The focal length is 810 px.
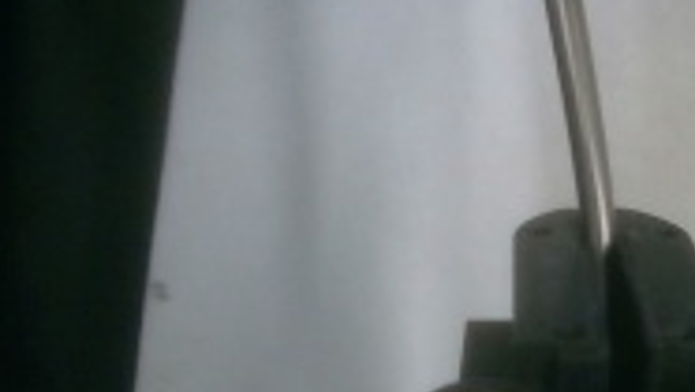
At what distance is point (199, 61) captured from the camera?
0.523 ft

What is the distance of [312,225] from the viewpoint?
0.155m

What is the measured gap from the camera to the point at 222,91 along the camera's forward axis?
6.24 inches

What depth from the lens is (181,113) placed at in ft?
0.513

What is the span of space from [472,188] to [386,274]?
2.5 cm

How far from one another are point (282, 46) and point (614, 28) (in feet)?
0.245

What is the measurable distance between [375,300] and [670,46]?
0.304 ft

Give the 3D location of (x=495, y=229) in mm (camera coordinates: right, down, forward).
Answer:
(30, 7, 161)

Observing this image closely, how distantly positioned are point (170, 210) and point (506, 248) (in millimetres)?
63

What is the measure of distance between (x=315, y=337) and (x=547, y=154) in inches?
2.40

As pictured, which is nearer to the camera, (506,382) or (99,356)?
(506,382)

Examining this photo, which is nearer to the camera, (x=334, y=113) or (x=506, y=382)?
(x=506, y=382)

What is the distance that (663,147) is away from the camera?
0.173 metres

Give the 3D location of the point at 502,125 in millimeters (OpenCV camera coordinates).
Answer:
(32, -15, 167)

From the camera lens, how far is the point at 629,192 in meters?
0.169

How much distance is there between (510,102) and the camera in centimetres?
16.9

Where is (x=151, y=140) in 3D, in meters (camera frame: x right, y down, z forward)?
(-0.034, -0.010, 0.158)

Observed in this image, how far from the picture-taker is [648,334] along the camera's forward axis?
7.5cm

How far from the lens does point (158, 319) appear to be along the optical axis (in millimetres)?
147

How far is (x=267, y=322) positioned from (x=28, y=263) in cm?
4.1
